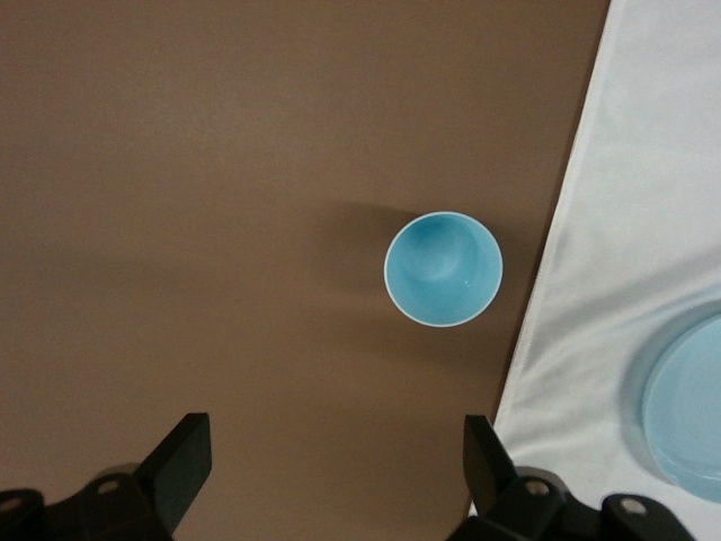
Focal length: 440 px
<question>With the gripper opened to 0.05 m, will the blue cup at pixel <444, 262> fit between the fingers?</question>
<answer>No</answer>
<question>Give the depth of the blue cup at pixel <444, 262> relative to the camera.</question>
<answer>0.365 m</answer>
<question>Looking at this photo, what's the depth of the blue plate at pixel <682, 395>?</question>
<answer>0.379 m</answer>
